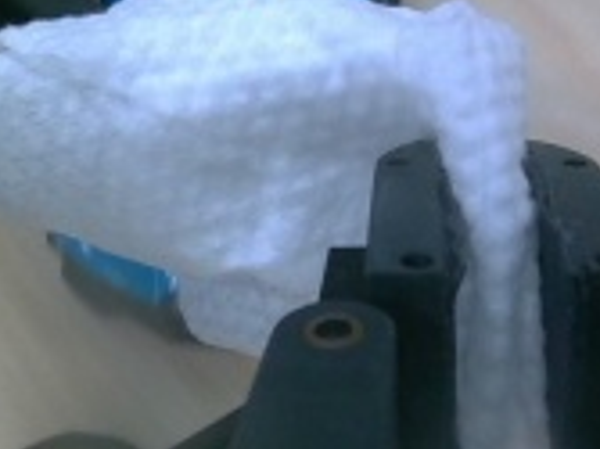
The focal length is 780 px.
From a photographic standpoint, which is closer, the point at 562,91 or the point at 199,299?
the point at 199,299

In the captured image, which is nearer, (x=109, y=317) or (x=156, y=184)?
(x=156, y=184)

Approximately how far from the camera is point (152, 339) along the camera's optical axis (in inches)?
6.25

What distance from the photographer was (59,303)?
0.555ft

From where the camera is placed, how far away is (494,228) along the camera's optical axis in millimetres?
78

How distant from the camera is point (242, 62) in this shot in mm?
88

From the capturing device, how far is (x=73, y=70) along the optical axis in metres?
0.10

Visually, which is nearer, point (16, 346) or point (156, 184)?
point (156, 184)

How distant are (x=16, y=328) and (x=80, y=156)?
8.3cm

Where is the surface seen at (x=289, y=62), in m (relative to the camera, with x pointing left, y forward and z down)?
(0.001, 0.086, -0.018)

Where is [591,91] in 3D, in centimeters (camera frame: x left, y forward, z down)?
(-6.1, 15.7, -2.8)

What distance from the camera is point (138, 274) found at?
14.4 centimetres

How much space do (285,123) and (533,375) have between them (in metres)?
0.04

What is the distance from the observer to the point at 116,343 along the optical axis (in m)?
0.16

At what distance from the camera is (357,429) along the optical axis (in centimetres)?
5.2

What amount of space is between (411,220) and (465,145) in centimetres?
1.4

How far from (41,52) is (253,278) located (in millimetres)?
38

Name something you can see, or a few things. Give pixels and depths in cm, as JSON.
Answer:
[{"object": "white textured wipe", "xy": [228, 138], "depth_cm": 9.2}]
